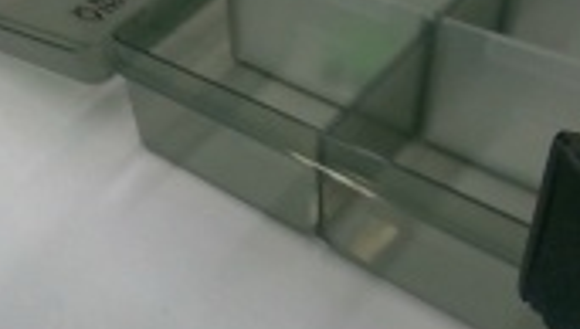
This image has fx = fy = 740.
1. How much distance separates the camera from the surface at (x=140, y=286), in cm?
18.4
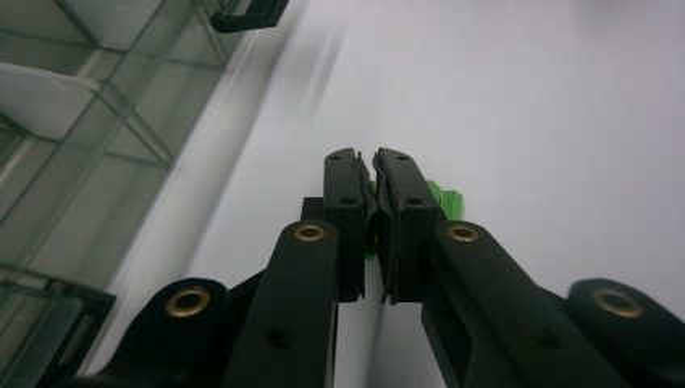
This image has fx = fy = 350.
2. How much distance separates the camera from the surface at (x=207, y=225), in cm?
11.7
